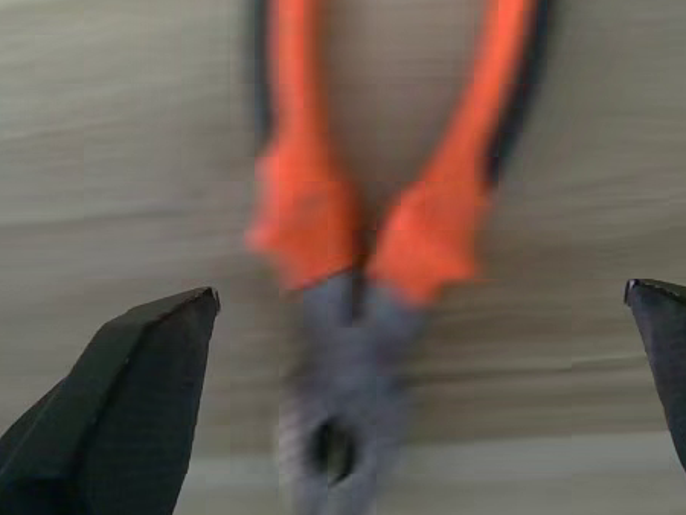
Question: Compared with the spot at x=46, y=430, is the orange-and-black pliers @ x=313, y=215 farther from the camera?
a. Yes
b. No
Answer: a

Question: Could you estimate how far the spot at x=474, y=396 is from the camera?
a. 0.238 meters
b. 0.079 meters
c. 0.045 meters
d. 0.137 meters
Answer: d

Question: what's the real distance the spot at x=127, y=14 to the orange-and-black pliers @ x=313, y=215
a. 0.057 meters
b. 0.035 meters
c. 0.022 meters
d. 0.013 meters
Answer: a

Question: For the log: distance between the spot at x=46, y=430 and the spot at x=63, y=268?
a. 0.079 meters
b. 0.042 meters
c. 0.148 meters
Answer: a

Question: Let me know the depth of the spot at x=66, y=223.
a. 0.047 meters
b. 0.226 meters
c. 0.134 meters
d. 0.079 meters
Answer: c

